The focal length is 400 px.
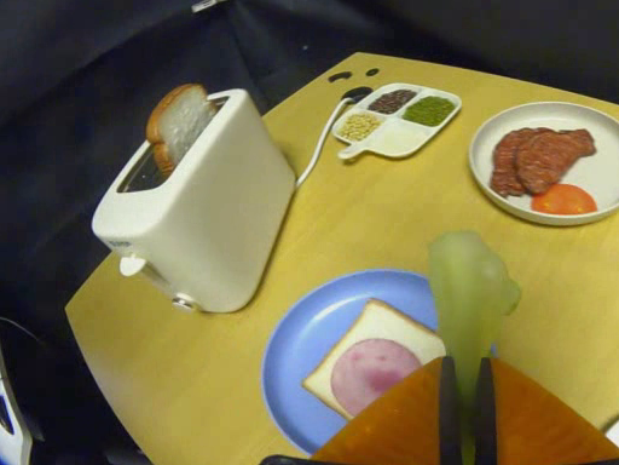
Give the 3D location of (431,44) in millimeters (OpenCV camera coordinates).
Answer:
(200, -409, 648)

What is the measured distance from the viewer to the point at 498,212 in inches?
15.03

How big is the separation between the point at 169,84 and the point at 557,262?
1.03m

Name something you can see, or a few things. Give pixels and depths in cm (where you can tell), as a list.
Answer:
- blue plate [300, 337]: 36.8 cm
- divided condiment dish [395, 119]: 53.4 cm
- white plate [613, 170]: 34.3 cm
- pale green leaf [472, 291]
- white toaster [202, 206]: 37.5 cm

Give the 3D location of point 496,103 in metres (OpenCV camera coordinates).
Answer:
(0.263, -0.222, 0.508)

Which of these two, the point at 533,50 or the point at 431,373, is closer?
the point at 431,373

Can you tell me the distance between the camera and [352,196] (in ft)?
1.60

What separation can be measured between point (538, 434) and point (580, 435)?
11mm

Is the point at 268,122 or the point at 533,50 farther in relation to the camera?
the point at 268,122

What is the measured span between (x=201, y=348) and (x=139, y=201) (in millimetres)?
192

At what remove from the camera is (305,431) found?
11.81 inches

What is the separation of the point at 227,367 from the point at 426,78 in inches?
23.50

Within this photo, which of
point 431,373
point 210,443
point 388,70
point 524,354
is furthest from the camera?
point 388,70

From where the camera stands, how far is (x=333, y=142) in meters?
0.58

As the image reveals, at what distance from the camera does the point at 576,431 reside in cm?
7.4

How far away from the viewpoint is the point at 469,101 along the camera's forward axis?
1.757 feet

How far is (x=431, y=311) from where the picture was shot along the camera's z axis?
0.33 meters

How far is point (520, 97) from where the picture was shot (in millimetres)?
500
